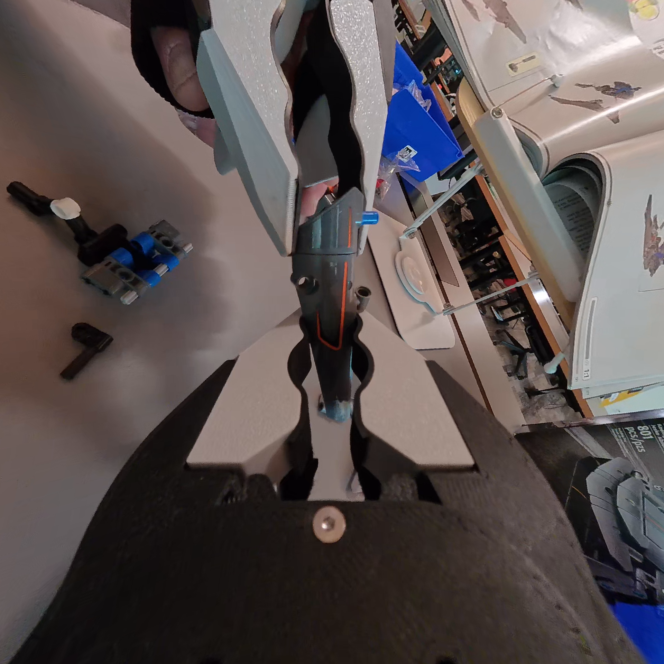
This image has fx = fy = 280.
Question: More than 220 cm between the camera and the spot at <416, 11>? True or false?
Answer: True.

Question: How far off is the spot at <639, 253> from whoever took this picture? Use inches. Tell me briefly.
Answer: The range from the camera to the spot at <639, 253> is 10.1 in.

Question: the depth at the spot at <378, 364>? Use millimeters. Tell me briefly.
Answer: The spot at <378, 364> lies at roughly 93 mm from the camera.

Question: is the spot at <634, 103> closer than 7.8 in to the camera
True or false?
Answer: False.

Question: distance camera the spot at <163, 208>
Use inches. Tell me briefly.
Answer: The estimated depth of the spot at <163, 208> from the camera is 7.5 in.

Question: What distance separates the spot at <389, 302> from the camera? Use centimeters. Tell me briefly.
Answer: The depth of the spot at <389, 302> is 35.1 cm.

